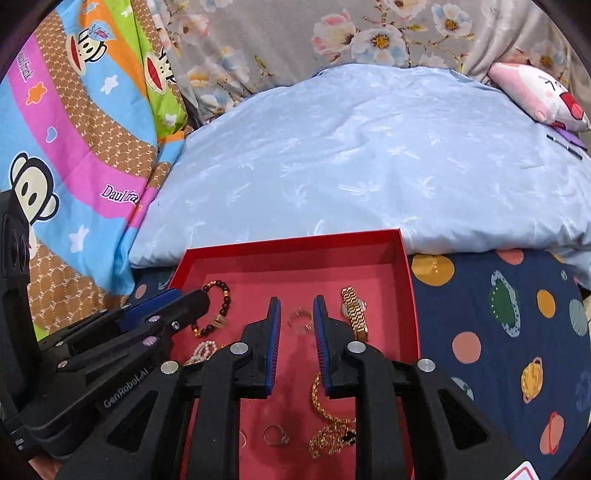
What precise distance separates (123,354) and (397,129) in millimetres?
456

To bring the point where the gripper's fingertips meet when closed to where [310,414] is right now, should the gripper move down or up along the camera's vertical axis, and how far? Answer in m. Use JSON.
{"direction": "down", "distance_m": 0.097}

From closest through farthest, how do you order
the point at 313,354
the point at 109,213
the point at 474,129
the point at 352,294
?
the point at 313,354 → the point at 352,294 → the point at 474,129 → the point at 109,213

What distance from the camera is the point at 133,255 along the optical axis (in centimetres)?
31.5

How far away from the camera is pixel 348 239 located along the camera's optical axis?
205 mm

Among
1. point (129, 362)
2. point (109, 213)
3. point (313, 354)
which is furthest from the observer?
point (109, 213)

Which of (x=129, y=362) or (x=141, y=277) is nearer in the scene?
(x=129, y=362)

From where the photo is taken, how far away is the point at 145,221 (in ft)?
1.20

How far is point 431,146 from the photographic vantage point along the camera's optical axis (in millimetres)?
287

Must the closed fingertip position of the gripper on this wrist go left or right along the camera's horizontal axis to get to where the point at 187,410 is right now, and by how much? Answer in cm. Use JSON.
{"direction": "left", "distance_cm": 3.9}

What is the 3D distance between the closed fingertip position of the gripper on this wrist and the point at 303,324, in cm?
8.5

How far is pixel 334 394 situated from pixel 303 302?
155 millimetres

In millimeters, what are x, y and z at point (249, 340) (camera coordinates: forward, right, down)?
(86, -19, 37)

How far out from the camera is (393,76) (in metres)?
0.57

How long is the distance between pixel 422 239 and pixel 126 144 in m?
0.65

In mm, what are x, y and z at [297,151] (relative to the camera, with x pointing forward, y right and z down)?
(365, 0, -165)

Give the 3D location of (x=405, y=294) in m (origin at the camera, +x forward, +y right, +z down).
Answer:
(0.164, 0.086, 0.036)

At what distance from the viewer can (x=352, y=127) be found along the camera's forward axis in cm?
38.3

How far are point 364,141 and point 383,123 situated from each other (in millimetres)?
96

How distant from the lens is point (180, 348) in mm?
220

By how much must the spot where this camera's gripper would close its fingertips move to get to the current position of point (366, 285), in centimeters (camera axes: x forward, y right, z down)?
(8.4, 6.6, -0.1)

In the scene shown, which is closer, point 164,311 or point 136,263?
point 164,311

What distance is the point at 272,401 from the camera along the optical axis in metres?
0.16

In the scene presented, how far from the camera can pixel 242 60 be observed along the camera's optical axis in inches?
25.81

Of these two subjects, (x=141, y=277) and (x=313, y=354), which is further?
(x=141, y=277)

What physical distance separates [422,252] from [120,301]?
1.495 ft

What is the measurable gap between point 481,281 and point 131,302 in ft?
1.59
